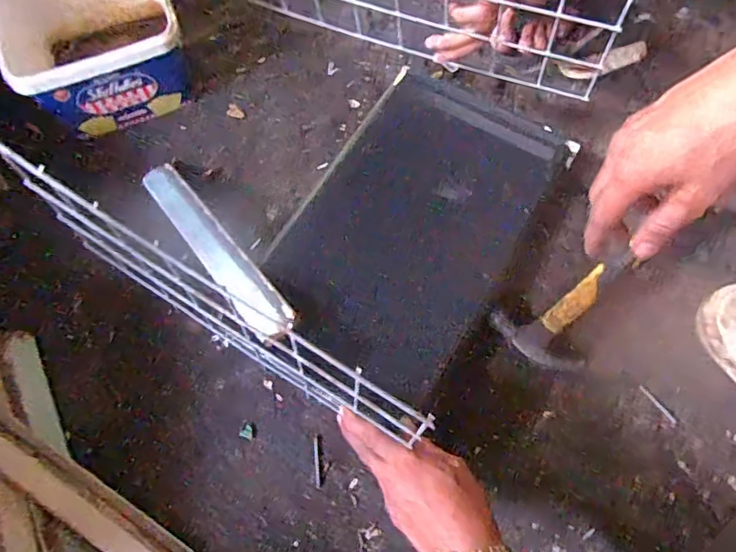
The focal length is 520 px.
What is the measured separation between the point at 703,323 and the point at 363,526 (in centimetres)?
39.6

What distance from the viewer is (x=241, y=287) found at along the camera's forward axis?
515mm

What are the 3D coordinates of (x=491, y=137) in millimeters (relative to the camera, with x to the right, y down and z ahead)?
(148, -166, 624)

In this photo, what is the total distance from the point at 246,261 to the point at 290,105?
26.4 cm

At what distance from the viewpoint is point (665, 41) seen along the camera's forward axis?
28.96 inches

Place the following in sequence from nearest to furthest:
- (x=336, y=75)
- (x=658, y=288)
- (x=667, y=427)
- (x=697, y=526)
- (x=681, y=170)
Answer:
(x=681, y=170)
(x=697, y=526)
(x=667, y=427)
(x=658, y=288)
(x=336, y=75)

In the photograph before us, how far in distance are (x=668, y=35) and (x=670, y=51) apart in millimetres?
22

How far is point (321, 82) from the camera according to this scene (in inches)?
27.69

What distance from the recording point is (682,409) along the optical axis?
0.520 m

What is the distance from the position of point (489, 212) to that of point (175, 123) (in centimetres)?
40.8

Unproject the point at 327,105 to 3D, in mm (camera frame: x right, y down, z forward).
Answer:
(-54, -226, 691)

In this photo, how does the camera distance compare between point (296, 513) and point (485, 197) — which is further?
point (485, 197)

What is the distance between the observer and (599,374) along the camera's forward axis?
0.536 m

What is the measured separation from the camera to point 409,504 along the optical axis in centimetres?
41.3

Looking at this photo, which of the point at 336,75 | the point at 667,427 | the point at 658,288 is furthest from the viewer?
the point at 336,75

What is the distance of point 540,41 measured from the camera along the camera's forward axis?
2.139 ft

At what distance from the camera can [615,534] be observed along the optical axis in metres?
0.470

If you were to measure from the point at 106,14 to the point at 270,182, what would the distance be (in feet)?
1.035

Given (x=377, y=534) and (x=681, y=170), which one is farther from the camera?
(x=377, y=534)

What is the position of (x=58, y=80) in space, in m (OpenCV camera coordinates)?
(-0.325, -0.205, 0.546)

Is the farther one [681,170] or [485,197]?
[485,197]

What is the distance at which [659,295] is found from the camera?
0.566 meters
